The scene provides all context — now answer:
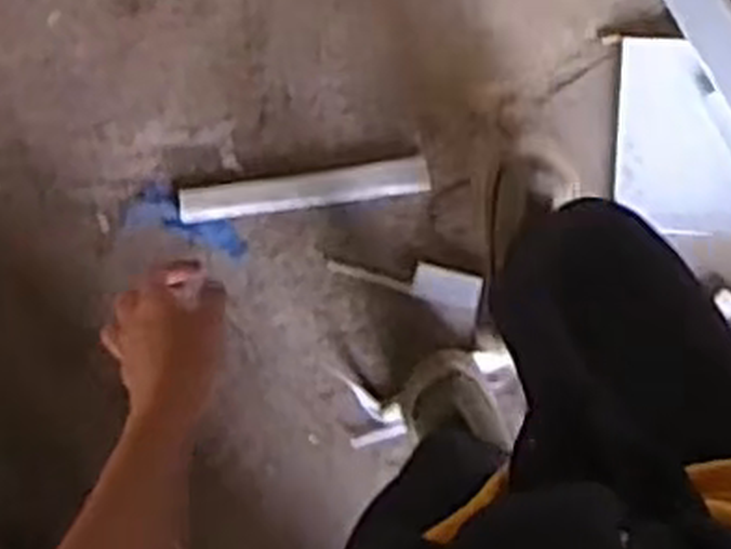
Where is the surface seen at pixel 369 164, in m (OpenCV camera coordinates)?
(0.008, -0.130, 1.343)

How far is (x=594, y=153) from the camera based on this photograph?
1.320m

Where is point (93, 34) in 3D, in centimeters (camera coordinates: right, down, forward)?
(-30.4, -27.5, 134.2)

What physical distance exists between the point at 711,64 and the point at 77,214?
75.4 centimetres

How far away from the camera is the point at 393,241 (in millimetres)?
1306

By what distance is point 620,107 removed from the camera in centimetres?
131.3

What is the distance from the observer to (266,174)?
1.342 meters

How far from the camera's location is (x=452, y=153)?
1.333 meters

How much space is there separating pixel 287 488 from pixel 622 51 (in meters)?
0.646

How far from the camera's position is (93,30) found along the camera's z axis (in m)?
1.341

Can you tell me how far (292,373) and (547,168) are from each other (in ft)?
1.258

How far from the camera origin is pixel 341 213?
1.319 metres

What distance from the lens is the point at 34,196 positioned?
135.2 cm

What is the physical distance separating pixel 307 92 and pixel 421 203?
188 mm

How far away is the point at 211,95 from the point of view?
4.372 feet

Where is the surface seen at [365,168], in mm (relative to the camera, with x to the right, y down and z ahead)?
(4, -125, 1338)
